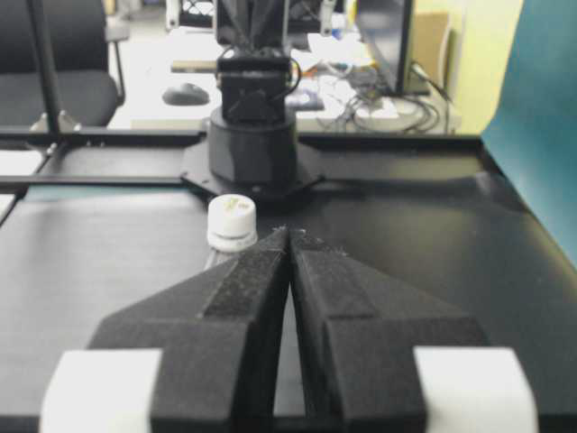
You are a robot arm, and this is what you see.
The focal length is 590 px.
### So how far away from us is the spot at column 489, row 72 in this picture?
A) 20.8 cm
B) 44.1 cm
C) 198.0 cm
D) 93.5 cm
C)

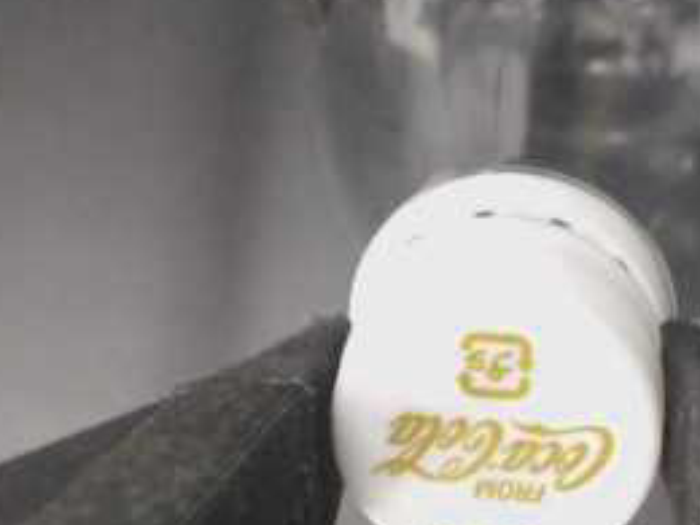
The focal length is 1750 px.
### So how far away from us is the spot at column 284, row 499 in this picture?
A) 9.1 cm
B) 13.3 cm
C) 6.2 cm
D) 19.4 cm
B)

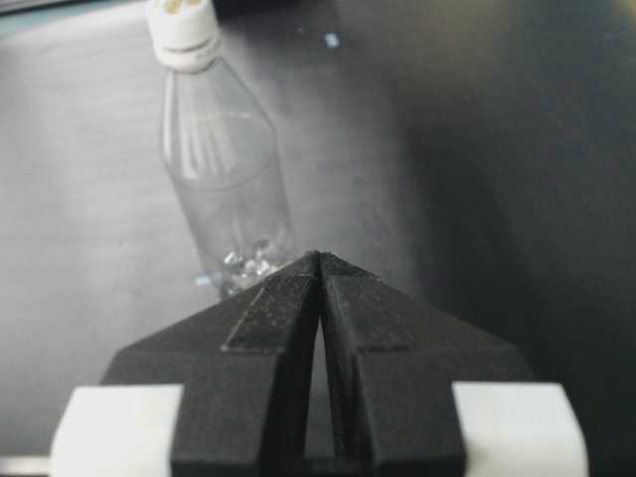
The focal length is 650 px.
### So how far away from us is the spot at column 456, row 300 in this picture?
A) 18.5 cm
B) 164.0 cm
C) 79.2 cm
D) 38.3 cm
D)

